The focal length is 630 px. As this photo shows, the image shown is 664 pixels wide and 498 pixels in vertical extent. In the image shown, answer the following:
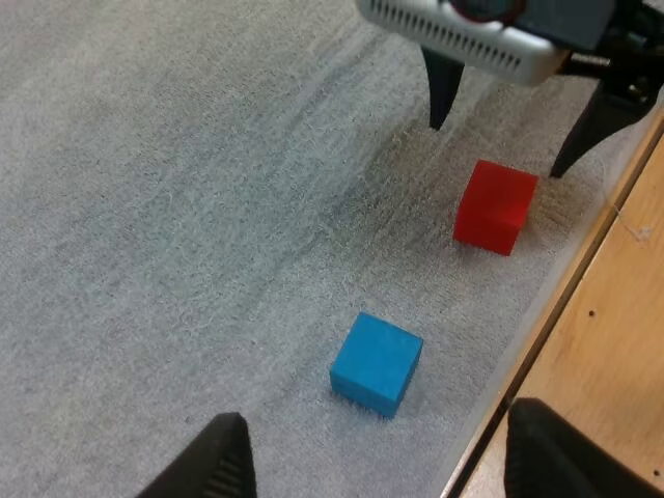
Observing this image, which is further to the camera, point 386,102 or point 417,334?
point 386,102

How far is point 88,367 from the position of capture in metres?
0.393

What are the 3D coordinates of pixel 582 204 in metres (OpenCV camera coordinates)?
(0.161, -0.038, 0.432)

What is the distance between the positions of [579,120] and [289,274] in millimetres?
198

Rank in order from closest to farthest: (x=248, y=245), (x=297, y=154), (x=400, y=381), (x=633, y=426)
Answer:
(x=400, y=381) → (x=633, y=426) → (x=248, y=245) → (x=297, y=154)

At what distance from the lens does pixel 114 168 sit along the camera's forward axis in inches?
18.13

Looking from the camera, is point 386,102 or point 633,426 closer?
point 633,426

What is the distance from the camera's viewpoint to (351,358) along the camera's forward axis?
347 millimetres

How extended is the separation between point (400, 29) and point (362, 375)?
7.06 inches

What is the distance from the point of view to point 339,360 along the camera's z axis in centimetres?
34.6

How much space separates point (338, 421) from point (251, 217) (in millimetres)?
154

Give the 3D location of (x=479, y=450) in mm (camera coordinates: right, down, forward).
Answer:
(77, 109, 365)

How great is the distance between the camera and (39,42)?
1.708 feet

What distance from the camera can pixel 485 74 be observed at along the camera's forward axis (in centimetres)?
48.7

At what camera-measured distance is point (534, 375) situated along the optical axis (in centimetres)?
38.1

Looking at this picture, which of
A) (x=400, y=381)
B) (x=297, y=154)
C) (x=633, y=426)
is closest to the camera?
(x=400, y=381)

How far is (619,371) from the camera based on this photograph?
379 mm

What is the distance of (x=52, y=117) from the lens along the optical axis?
19.05 inches

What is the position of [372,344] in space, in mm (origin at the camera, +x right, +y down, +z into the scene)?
(15, 47, 350)

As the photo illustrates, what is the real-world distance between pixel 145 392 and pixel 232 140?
0.192 m

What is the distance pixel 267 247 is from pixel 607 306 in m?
0.222

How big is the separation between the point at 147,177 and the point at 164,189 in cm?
1.7

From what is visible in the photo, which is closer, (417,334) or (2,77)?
(417,334)
